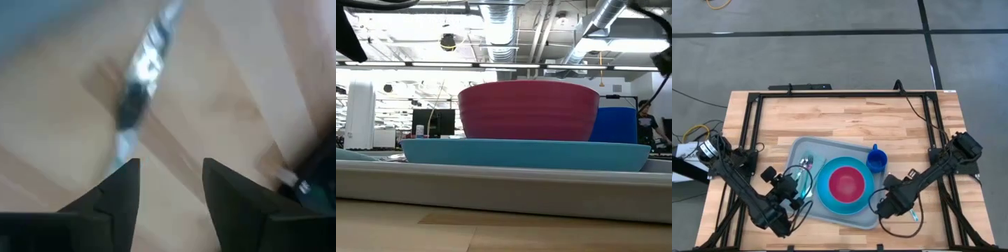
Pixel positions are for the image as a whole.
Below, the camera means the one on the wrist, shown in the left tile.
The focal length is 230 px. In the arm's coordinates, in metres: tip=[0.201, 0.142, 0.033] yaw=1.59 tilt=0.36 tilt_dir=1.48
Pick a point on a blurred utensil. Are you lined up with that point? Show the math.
Blurred utensil: pixel (138, 77)
Where the gripper would land: (138, 128)
Error right in the image ≈ 0.001 m
Error up in the image ≈ 0.034 m
Image right, in the arm's axes = (cos(yaw), sin(yaw)) = (cos(1.59), sin(1.59)) = (-0.019, 1.000)
Image up, in the arm's axes = (-sin(yaw), cos(yaw)) = (-1.000, -0.019)
Move = error right * image right + error up * image up = 0.001 * (-0.019, 1.000) + 0.034 * (-1.000, -0.019) = (-0.034, 0.000) m
Target = tip + move = (0.201, 0.142) + (-0.034, 0.000) = (0.167, 0.142) m
Length of the move = sqrt((-0.034)^2 + 0.000^2) = 0.034 m
Lined up (within 0.02 m)? 0.034 >= 0.02, so no
